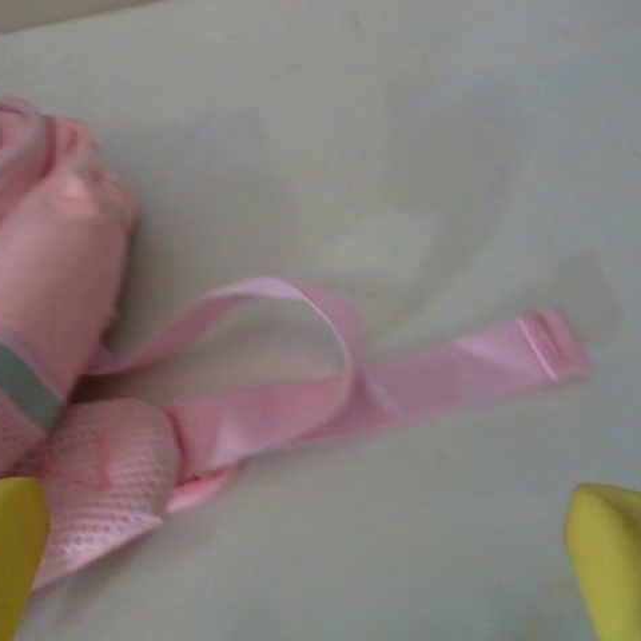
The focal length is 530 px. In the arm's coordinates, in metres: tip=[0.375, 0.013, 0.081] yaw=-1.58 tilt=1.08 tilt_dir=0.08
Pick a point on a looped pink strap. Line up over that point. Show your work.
Looped pink strap: pixel (409, 381)
Where the gripper would land: (345, 571)
Offset right in the image ≈ 0.023 m
Offset up in the image ≈ 0.058 m
Image right, in the arm's axes = (cos(yaw), sin(yaw)) = (cos(-1.58), sin(-1.58)) = (-0.009, -1.000)
Image up, in the arm's axes = (-sin(yaw), cos(yaw)) = (1.000, -0.009)
Move = offset right · image right + offset up · image up = 0.023 · (-0.009, -1.000) + 0.058 · (1.000, -0.009) = (0.058, -0.024) m
New position = tip + move = (0.375, 0.013) + (0.058, -0.024) = (0.433, -0.011) m
Distance to move = √(0.058² + (-0.024)²) = 0.063 m
Already lined up (within 0.02 m)? 0.063 ≥ 0.02, so no
